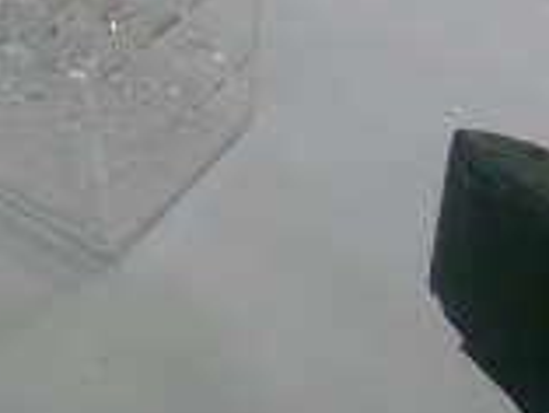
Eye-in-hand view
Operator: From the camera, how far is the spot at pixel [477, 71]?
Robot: 30.9 centimetres
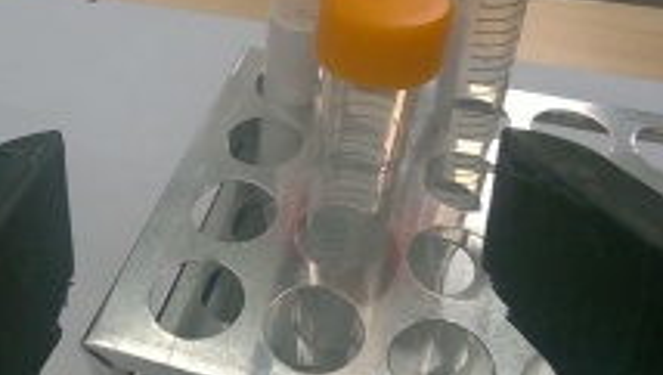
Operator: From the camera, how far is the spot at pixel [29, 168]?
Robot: 8.4 centimetres
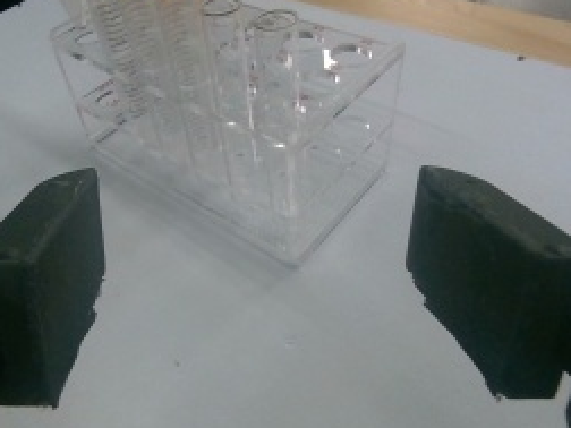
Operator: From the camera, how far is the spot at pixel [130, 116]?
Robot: 24.8 centimetres
